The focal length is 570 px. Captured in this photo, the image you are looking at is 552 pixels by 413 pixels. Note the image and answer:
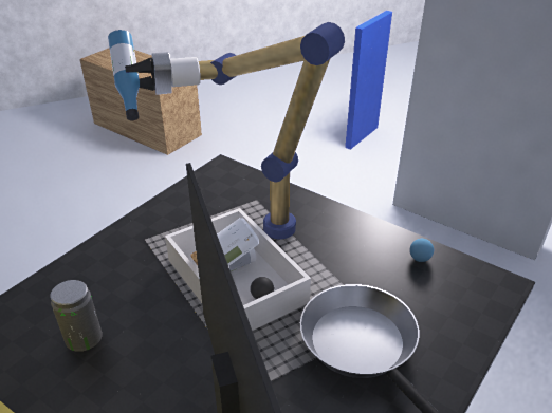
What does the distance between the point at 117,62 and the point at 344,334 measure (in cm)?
86.1

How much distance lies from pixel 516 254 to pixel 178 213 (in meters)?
1.692

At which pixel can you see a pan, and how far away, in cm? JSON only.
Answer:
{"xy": [366, 338], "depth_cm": 116.4}

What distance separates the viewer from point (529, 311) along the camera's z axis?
2.252m

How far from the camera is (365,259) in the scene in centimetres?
137.4

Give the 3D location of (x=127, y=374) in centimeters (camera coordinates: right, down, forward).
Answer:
(-28.9, 32.8, 110.1)

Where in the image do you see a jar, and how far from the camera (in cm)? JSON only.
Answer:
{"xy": [76, 315], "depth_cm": 108.4}

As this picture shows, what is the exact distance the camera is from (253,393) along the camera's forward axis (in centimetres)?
64.3

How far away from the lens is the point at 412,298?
1267 mm

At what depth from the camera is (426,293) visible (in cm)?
128.0

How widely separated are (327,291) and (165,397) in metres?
0.399

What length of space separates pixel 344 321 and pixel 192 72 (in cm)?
73.2

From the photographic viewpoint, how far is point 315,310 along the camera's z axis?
47.30 inches

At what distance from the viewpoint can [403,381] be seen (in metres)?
1.020

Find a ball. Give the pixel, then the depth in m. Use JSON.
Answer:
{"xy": [421, 249], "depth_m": 1.331}

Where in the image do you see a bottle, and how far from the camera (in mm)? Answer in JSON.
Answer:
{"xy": [122, 77], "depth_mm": 1430}

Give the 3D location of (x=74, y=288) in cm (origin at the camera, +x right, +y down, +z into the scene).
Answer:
(-38.7, 15.9, 109.8)

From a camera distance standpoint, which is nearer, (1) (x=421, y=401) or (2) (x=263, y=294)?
(1) (x=421, y=401)

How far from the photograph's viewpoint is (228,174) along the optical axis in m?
1.675
